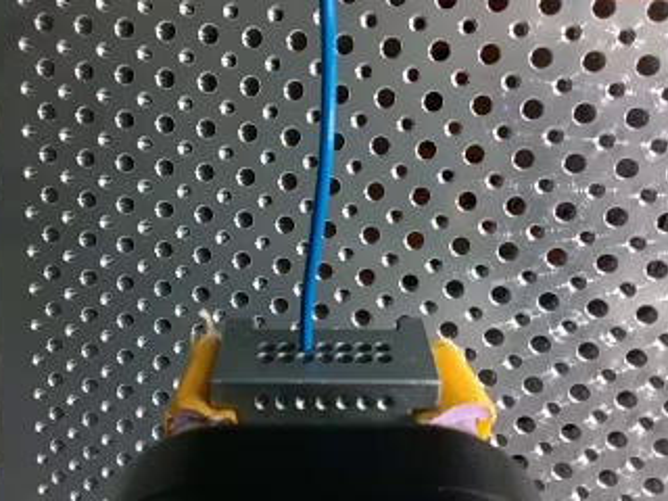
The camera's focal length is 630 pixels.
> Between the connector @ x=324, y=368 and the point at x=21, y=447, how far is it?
My estimate is 31.6 cm.
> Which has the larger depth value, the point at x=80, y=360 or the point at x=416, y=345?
The more distant is the point at x=80, y=360.
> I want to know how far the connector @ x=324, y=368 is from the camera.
10.3 cm or so.
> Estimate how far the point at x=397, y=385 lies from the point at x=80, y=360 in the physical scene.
About 27.3 cm, straight-line.
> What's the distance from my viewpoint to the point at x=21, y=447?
Depth: 35.0 cm.
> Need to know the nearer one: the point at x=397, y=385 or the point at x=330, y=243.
The point at x=397, y=385 is closer to the camera.
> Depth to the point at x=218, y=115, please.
Looks like 28.6 cm.
